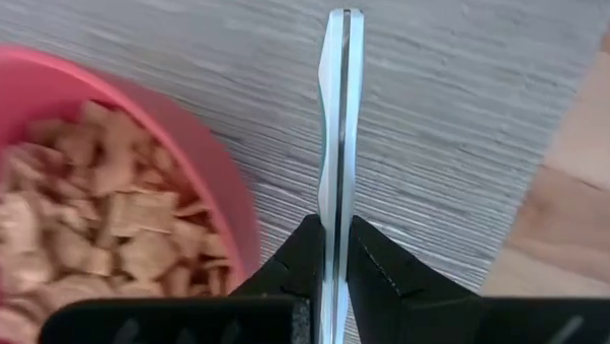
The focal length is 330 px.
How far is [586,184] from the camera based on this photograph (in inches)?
5.23

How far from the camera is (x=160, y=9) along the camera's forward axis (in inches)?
5.95

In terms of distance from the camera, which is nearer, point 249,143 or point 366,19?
point 366,19

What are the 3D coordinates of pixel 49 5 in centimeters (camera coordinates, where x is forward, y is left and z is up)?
(16.2, 12.8, 8.3)

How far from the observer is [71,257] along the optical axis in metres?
0.131

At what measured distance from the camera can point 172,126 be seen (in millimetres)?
95

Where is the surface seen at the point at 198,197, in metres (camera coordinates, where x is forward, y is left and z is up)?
(0.145, 0.047, -0.011)

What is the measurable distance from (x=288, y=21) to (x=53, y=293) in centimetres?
15.1

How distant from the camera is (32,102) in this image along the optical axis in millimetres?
130

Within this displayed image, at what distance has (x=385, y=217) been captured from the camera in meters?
0.152

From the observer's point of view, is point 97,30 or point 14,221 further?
point 97,30

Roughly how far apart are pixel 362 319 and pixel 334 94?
0.199ft

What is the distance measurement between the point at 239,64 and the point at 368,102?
0.200 ft

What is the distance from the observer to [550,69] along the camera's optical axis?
12.6 centimetres

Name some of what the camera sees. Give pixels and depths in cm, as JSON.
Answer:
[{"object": "spoon", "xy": [338, 128], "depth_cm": 9.1}]

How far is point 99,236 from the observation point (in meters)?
0.135

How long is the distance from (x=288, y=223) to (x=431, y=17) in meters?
0.110

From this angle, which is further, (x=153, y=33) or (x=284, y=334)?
(x=153, y=33)
